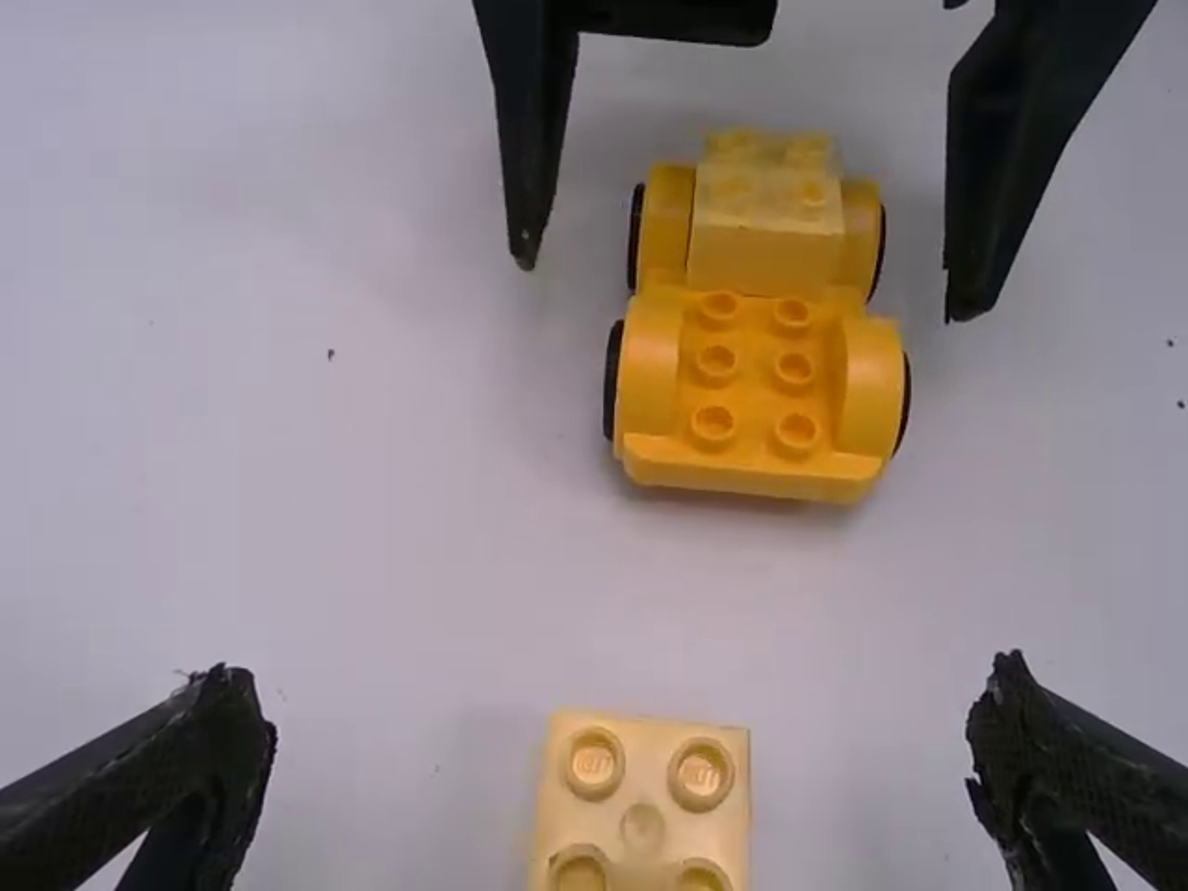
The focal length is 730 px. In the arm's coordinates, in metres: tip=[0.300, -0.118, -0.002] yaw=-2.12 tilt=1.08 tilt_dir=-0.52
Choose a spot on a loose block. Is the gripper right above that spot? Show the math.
Loose block: pixel (645, 808)
Going straight down, the gripper lands at: (621, 754)
Gap right in the picture ~ 0.004 m
Gap up in the picture ~ -0.008 m
Picture right, in the arm's axes = (cos(yaw), sin(yaw)) = (cos(-2.12), sin(-2.12)) = (-0.522, -0.853)
Picture up, in the arm's axes = (-sin(yaw), cos(yaw)) = (0.853, -0.522)
Move = gap right * picture right + gap up * picture up = 0.004 * (-0.522, -0.853) + (-0.008) * (0.853, -0.522) = (-0.009, 0.001) m
New position = tip + move = (0.300, -0.118) + (-0.009, 0.001) = (0.291, -0.117) m
Distance to move = sqrt((-0.009)**2 + 0.001**2) = 0.009 m
Lined up (within 0.02 m)? 0.009 < 0.02, so yes
